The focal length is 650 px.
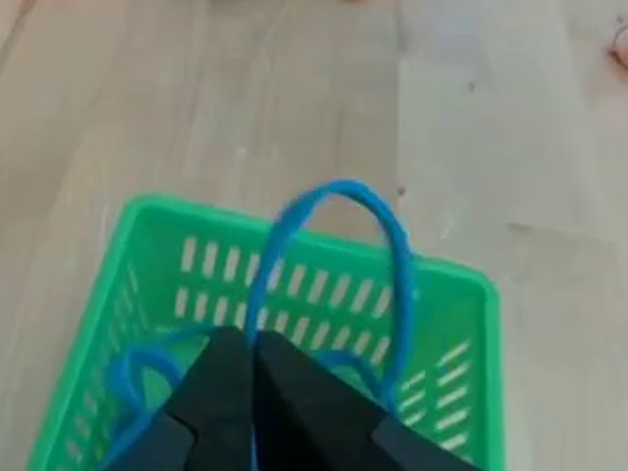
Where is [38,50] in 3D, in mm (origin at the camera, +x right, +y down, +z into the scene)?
(-132, -90, 294)

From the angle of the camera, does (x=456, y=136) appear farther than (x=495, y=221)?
Yes

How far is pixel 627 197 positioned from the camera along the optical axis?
1.050ft

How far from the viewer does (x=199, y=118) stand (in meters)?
0.291

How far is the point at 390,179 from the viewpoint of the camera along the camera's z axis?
0.295m

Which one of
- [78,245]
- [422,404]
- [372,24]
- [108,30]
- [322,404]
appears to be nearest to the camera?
[322,404]

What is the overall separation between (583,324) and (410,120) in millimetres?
116

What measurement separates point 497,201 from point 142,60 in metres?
0.175

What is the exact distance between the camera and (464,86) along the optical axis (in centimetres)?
34.1

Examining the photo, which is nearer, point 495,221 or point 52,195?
point 52,195

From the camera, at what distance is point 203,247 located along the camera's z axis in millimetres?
199

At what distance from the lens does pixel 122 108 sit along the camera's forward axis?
285mm

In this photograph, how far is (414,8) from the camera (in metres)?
0.371

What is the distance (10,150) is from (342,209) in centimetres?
14.3

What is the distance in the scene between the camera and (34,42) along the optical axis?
29.6 cm

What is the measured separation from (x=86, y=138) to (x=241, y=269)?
0.370 ft

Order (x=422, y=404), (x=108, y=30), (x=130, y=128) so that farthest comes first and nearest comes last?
1. (x=108, y=30)
2. (x=130, y=128)
3. (x=422, y=404)

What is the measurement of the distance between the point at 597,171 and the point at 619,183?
1.0 cm

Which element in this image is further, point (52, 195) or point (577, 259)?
point (577, 259)

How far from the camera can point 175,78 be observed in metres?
0.302

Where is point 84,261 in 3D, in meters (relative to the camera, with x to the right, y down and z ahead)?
(-0.088, 0.010, 0.237)

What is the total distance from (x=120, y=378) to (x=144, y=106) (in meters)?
0.152

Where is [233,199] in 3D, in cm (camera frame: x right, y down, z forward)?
(-3.4, -1.5, 27.0)
